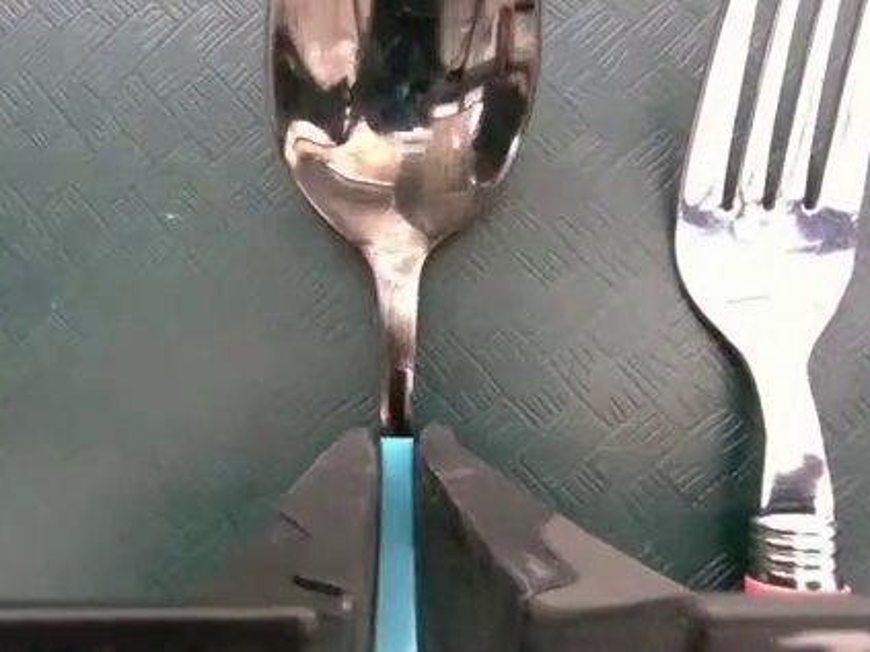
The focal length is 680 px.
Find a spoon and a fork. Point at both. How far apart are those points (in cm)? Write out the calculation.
Spoon: at (402, 58), depth ≈ 10.4 cm
Fork: at (764, 239), depth ≈ 10.8 cm
Gap in the image plane ≈ 6.5 cm
Depth gap = 10.8 − 10.4 = 0.4 cm
Distance = √(gap in the image plane² + depth gap²) = √(6.5² + 0.4²) = 6.5 cm
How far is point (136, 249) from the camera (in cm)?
12.6
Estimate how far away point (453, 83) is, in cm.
10.5
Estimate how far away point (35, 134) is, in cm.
13.1
